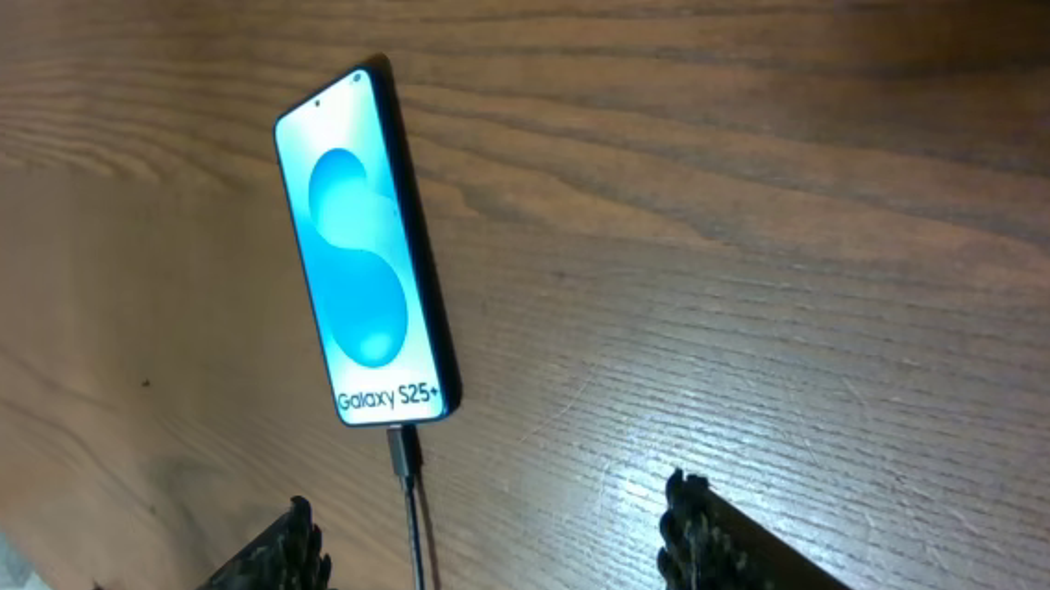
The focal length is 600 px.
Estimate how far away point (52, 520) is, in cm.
59.5
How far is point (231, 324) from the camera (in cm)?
35.7
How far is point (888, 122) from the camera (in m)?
0.16
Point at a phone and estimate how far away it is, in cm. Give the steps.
Position in the image: (344, 159)
Edges: (327, 83), (403, 423)
Apparent size = sqrt((403 - 327)^2 + (423 - 83)^2) = 348 px
Actual size ≈ 15.7 cm
Distance = focal length * actual size / apparent size = 600 * 15.7 / 348 = 27.1 cm
